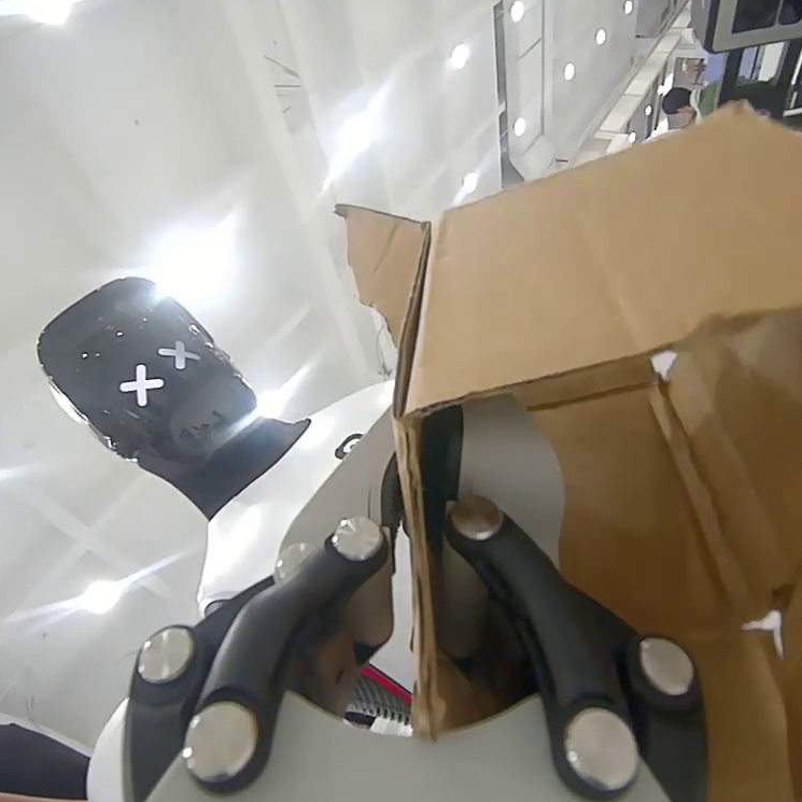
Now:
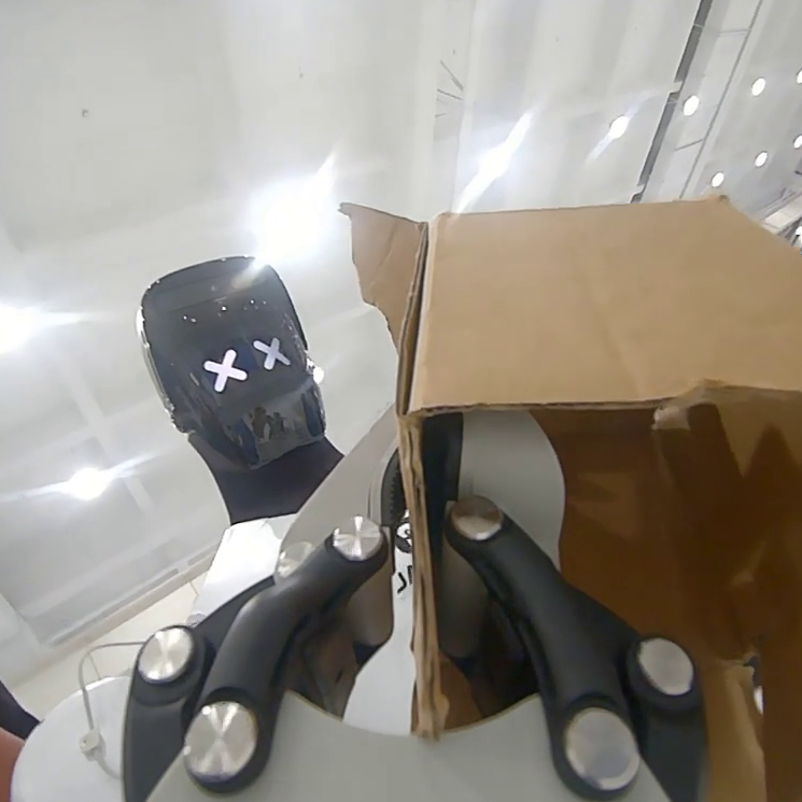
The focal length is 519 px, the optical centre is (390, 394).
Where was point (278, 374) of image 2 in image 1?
[192, 369]
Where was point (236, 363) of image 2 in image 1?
[149, 374]
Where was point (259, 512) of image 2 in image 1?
[225, 499]
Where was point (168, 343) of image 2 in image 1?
[81, 385]
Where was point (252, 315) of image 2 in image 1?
[149, 330]
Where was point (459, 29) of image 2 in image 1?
[269, 20]
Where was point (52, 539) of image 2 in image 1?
[90, 657]
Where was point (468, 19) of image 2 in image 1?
[275, 7]
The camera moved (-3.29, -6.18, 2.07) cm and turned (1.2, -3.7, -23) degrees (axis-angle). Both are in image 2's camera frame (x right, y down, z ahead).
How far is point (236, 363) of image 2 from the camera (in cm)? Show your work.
In image 1: (149, 374)
Lens distortion: small
With the camera's turn undone = (149, 374) rotated by (-1.2, 3.7, 23) degrees = (212, 302)
Shift in y = 302 − 363 = -61 px
Pixels from centre = 302 − 394 = -92 px
Depth = (focal length × move down − pixels from centre × move ahead) / shift = (519 × (-6.18) − (-92) × 2.07) / (-61) = (-3207.42 − (-190.44)) / (-61) = -3016.98 / (-61) = 49.5 cm
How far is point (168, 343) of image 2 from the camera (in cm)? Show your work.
In image 1: (81, 385)
Lens distortion: too large to triangulate
Estimated depth ≈ 48.4 cm
